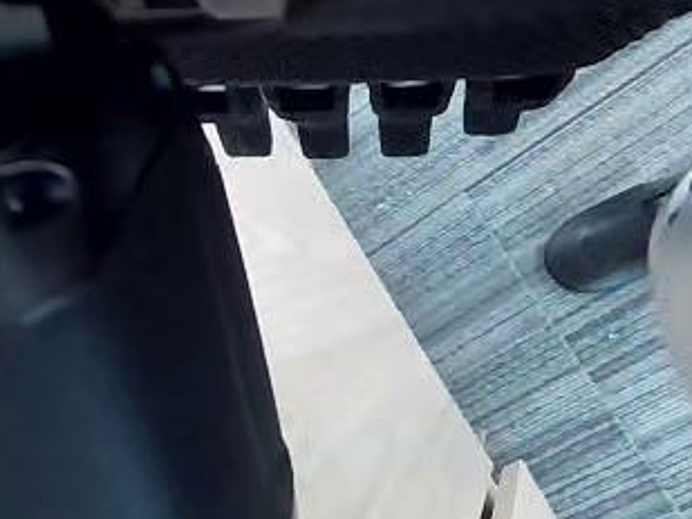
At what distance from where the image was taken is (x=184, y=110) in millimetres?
63

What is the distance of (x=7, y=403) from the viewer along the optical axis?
0.05m

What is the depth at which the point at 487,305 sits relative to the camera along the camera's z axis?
624 millimetres

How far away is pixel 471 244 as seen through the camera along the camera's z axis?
626 millimetres

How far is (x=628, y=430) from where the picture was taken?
594mm

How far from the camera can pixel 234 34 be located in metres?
0.06

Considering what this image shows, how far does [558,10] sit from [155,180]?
3.8 centimetres

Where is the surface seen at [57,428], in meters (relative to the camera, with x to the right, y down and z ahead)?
(-0.022, 0.013, 0.052)

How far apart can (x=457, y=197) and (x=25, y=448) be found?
0.59 metres

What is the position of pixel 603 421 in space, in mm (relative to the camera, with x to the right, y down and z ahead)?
(224, 142, 599)

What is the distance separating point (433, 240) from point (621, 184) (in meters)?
0.17

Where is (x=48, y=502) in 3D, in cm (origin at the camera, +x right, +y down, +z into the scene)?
(-2.4, 1.9, 5.3)

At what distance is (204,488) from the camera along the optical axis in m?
0.06

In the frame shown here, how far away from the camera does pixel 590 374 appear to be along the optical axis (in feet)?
1.97

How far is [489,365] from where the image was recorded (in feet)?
2.05

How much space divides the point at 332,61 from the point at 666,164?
0.58 m

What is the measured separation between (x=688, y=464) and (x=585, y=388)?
0.327ft

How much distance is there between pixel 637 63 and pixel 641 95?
1.06 inches
